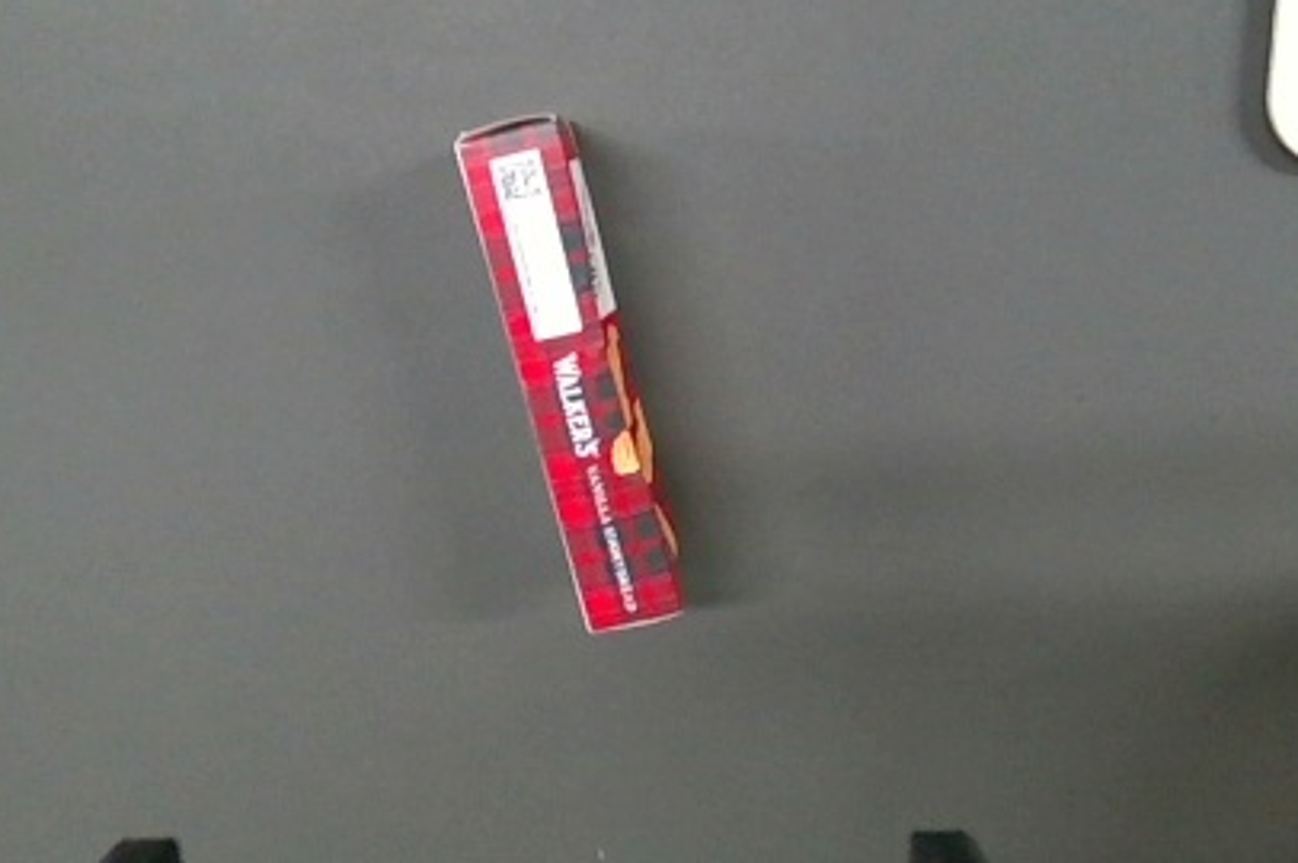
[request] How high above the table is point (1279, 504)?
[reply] Approximately 0.0 inches
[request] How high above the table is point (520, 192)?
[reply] Approximately 3.8 inches
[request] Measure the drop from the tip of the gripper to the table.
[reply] Approximately 17.7 inches
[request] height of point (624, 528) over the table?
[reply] Approximately 3.9 inches
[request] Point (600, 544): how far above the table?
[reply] Approximately 3.9 inches
